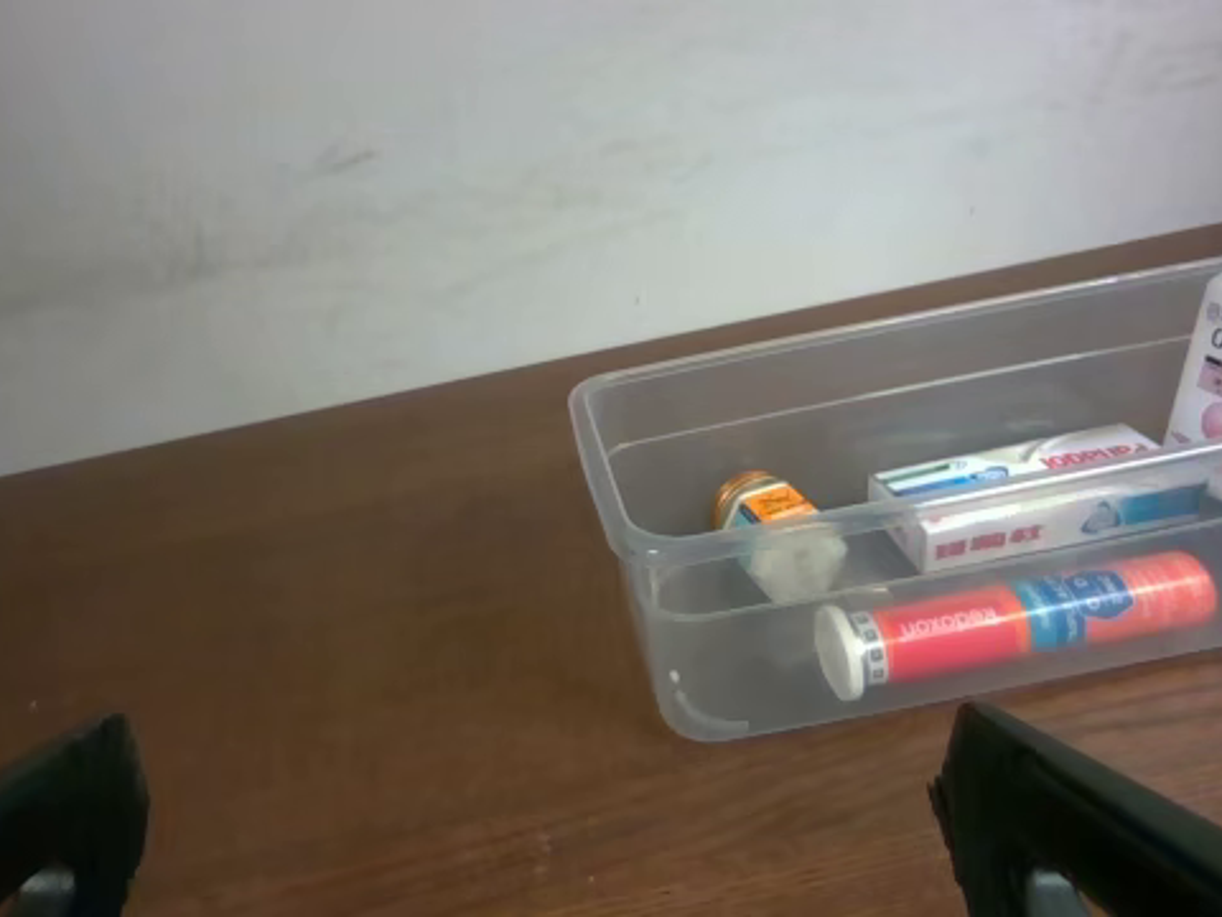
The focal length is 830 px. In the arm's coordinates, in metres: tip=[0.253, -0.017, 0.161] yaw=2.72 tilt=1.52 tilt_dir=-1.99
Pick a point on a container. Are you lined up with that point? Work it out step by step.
Container: at (833, 406)
Going straight down, the gripper lands: below the picture
Error right in the picture ≈ 0.112 m
Error up in the picture ≈ 0.267 m
Picture right, in the arm's axes = (cos(yaw), sin(yaw)) = (cos(2.72), sin(2.72)) = (-0.912, 0.409)
Picture up, in the arm's axes = (-sin(yaw), cos(yaw)) = (-0.409, -0.912)
Move = error right × picture right + error up × picture up = 0.112 × (-0.912, 0.409) + 0.267 × (-0.409, -0.912) = (-0.211, -0.198) m
Goal = tip + move = (0.253, -0.017) + (-0.211, -0.198) = (0.042, -0.215) m
Distance to move = √((-0.211)² + (-0.198)²) = 0.289 m
Lined up (within 0.02 m)? 0.289 ≥ 0.02, so no
